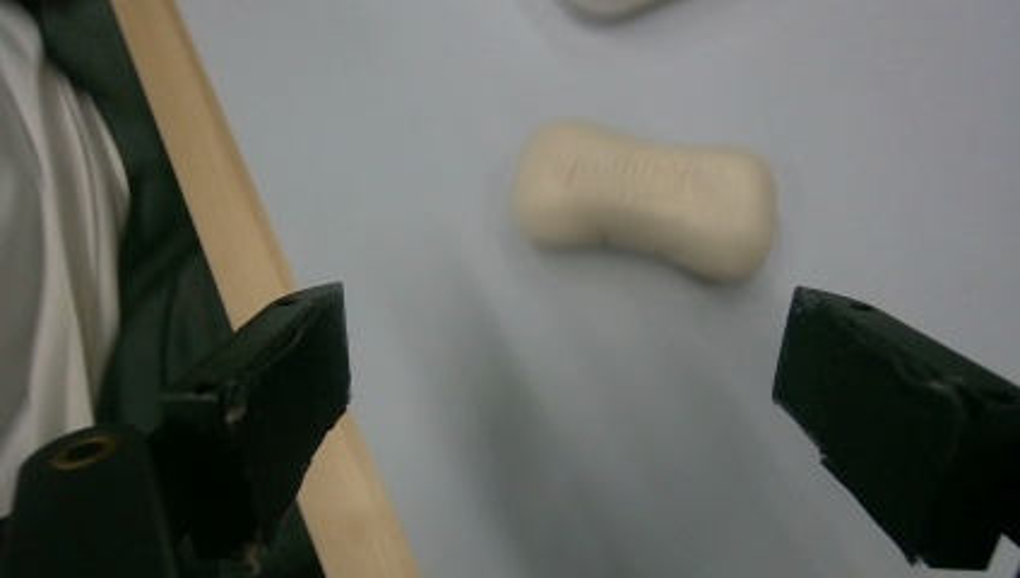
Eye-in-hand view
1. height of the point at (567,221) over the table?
around 2.6 centimetres
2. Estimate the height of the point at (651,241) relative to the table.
around 2.4 centimetres
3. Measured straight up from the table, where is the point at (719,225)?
around 3.0 centimetres
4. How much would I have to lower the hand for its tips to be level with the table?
around 7.7 centimetres
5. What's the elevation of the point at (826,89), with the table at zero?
around 0.0 centimetres
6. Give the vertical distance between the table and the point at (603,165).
around 3.0 centimetres
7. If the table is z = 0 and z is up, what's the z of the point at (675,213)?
around 3.0 centimetres
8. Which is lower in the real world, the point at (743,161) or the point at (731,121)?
the point at (731,121)
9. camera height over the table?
around 18.5 centimetres
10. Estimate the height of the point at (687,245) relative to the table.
around 2.5 centimetres
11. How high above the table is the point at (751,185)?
around 3.0 centimetres
